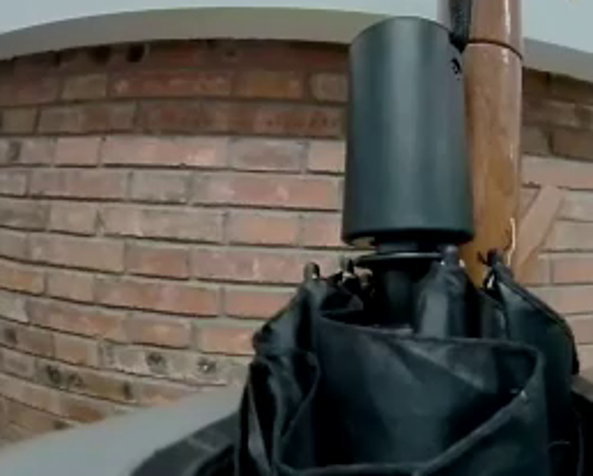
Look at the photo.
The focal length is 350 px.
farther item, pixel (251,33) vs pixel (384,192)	Pixel (251,33).
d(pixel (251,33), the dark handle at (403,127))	49.6 cm.
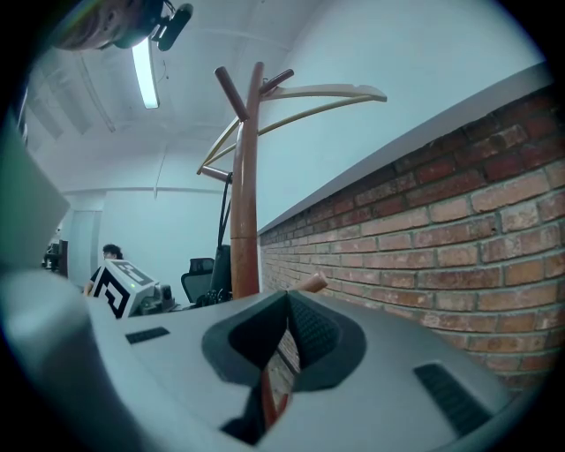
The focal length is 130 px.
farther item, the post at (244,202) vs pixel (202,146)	Pixel (202,146).
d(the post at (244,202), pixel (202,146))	259.7 cm.
